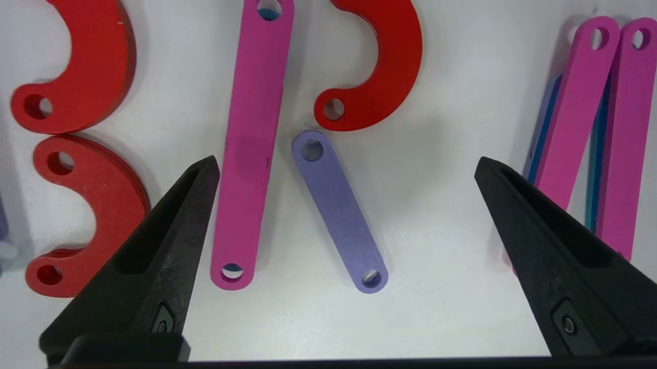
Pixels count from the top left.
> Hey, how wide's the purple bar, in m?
Approximately 0.018 m.
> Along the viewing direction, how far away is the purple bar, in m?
0.154 m from the camera.
